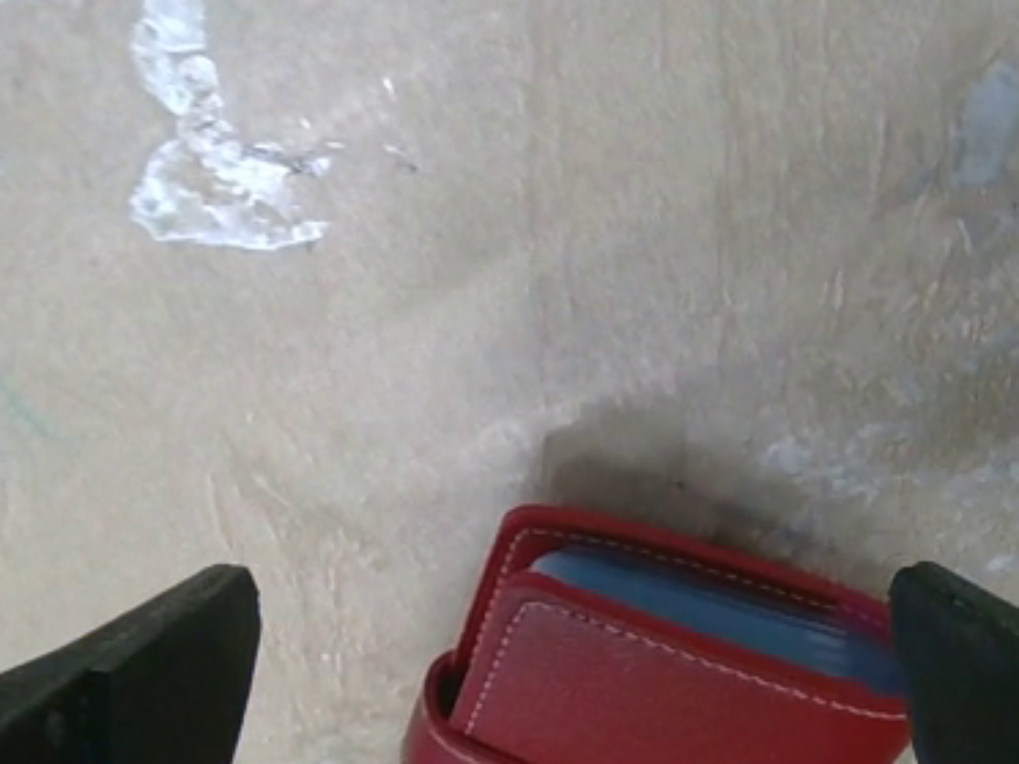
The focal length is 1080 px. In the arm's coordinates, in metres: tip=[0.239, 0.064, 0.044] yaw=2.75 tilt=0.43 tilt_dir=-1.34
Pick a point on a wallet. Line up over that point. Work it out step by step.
Wallet: pixel (661, 716)
Spot straight below the gripper: (626, 464)
Gap right in the picture ≈ 0.012 m
Gap up in the picture ≈ -0.032 m
Picture right, in the arm's axes = (cos(yaw), sin(yaw)) = (cos(2.75), sin(2.75)) = (-0.924, 0.382)
Picture up, in the arm's axes = (-sin(yaw), cos(yaw)) = (-0.382, -0.924)
Move = gap right × picture right + gap up × picture up = 0.012 × (-0.924, 0.382) + (-0.032) × (-0.382, -0.924) = (0.001, 0.034) m
Target = tip + move = (0.239, 0.064) + (0.001, 0.034) = (0.240, 0.098) m
Distance to move = √(0.001² + 0.034²) = 0.034 m
Already lined up (within 0.02 m)? 0.034 ≥ 0.02, so no
